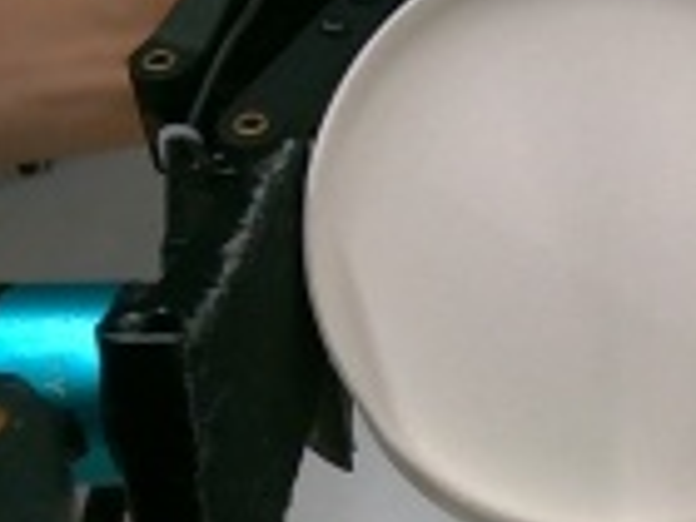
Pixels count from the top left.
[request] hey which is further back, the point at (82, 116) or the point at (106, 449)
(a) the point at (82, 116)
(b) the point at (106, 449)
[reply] (a) the point at (82, 116)
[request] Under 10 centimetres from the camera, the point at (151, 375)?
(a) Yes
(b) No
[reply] (a) Yes
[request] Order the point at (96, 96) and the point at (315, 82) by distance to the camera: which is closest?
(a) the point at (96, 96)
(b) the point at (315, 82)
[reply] (b) the point at (315, 82)
